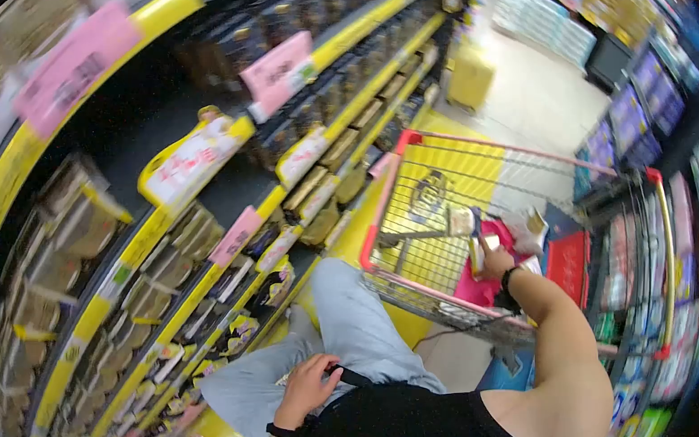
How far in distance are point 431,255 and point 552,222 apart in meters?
0.93

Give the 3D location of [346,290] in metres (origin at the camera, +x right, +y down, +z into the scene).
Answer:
(-0.005, 0.177, 0.668)

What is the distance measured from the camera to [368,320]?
60.4 cm

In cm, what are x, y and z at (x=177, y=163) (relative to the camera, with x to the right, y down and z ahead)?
(-25.0, -7.7, 34.0)

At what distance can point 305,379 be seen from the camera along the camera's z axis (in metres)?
0.44

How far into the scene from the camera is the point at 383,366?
1.705 feet

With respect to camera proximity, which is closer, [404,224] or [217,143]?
[217,143]

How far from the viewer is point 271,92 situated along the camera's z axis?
42.9cm

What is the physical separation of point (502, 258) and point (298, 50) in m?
0.66

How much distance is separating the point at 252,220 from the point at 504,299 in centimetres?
61.8

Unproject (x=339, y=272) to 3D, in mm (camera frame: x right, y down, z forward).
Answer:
(-24, 138, 703)

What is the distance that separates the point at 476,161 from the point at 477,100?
0.38 metres

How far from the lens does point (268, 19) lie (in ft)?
1.15

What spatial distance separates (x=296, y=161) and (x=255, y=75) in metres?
0.27

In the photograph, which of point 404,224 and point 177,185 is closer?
point 177,185

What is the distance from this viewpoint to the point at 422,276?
765 millimetres

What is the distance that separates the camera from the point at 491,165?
61.83 inches

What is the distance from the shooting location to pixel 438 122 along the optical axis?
1485 mm

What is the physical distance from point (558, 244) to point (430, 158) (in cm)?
92.6

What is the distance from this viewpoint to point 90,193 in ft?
0.74

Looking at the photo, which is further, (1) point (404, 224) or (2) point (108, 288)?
(1) point (404, 224)
